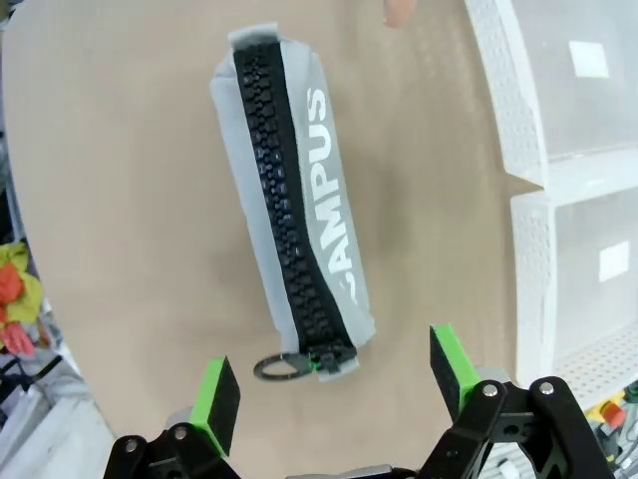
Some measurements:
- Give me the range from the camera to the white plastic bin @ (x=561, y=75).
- 9.8 inches
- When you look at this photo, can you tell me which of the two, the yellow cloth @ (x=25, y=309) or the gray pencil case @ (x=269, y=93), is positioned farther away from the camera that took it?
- the yellow cloth
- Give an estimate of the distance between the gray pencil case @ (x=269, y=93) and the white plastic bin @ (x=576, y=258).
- 12.4 inches
